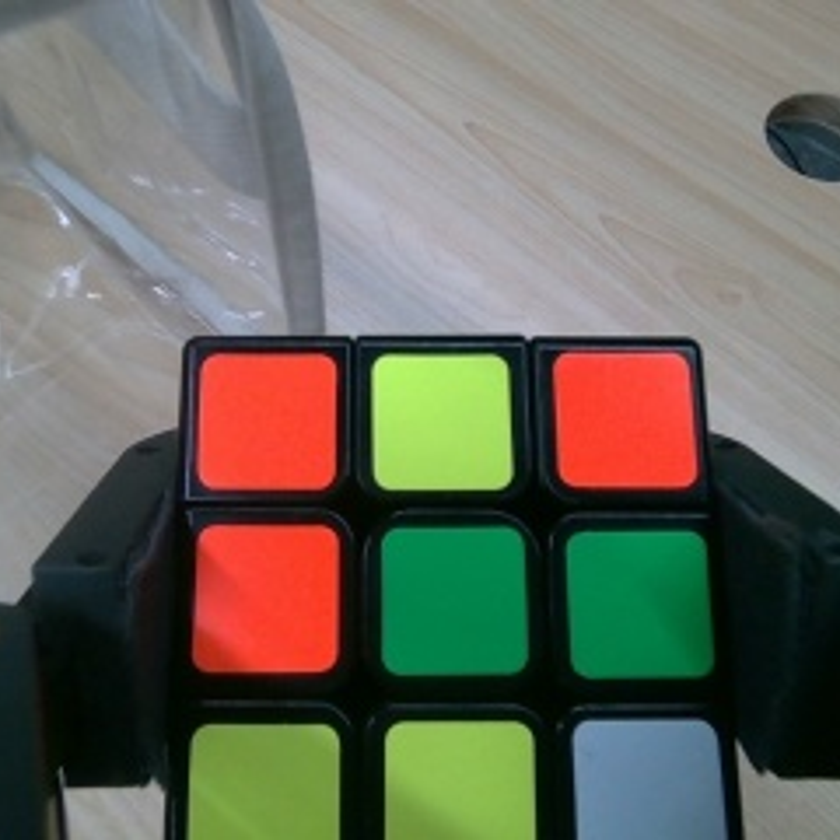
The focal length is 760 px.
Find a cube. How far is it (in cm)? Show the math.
Position in the image: (446, 579)
Opposite edges: (379, 600), (526, 600)
Span in the image = 526 - 379 = 147 px
Real span ≈ 1.5 cm
Depth = focal length × real span / span in the image = 760 × 1.5 / 147 = 7.8 cm
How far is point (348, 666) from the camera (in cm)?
7.7
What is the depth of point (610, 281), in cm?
30.9
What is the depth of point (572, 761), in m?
0.074
